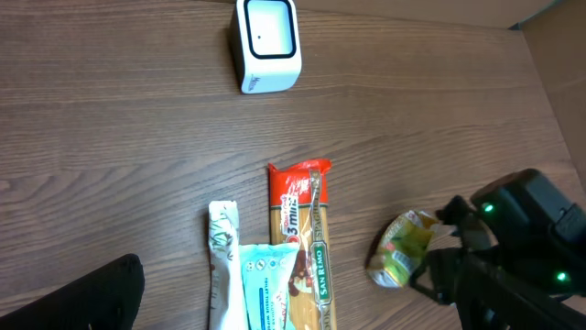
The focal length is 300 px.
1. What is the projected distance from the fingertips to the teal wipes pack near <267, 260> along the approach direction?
I'd say 0.214 meters.
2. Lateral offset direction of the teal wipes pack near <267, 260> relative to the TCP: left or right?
left
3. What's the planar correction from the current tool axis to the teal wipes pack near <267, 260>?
Move the gripper 0.033 meters left and 0.201 meters down.
